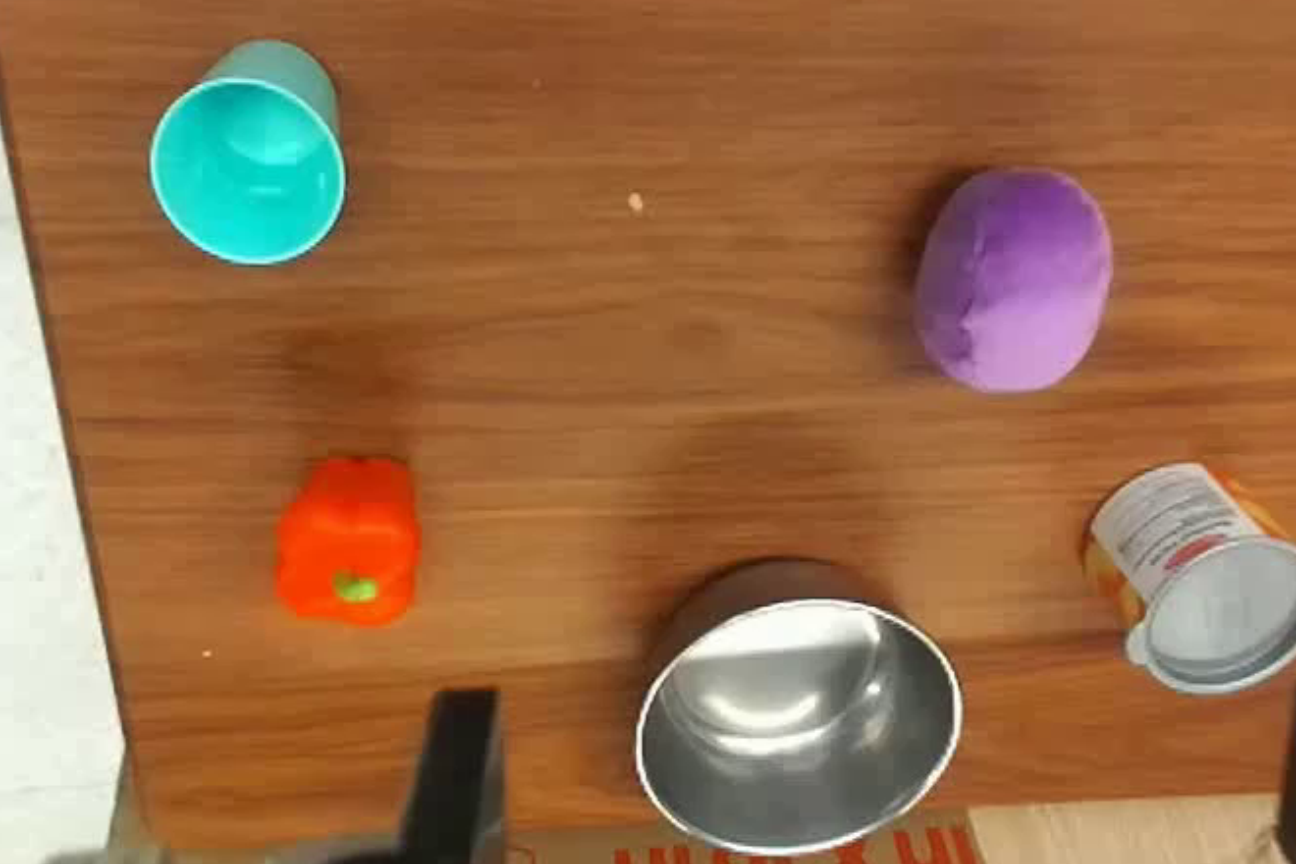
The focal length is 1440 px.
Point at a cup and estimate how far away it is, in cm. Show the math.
Position in the image: (248, 167)
Edges: (149, 167), (340, 143)
Apparent span = sqrt((340 - 149)**2 + (167 - 143)**2) = 193 px
Real span ~ 5.0 cm
Distance from the camera = focal length * real span / apparent span = 1440 * 5.0 / 193 = 37.3 cm
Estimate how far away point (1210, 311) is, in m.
0.49
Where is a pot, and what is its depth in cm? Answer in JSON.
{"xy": [798, 741], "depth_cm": 59.6}
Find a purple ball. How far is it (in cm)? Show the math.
Position in the image: (1016, 279)
Edges: (990, 394), (1036, 166)
Apparent span = sqrt((1036 - 990)**2 + (394 - 166)**2) = 233 px
Real span ~ 6.6 cm
Distance from the camera = focal length * real span / apparent span = 1440 * 6.6 / 233 = 40.8 cm
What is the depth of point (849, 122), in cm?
44.8
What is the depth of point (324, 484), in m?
0.48
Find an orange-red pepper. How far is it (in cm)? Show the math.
Position in the image: (350, 542)
Edges: (348, 456), (348, 625)
Apparent span = 625 - 456 = 169 px
Real span ~ 5.9 cm
Distance from the camera = focal length * real span / apparent span = 1440 * 5.9 / 169 = 50.3 cm
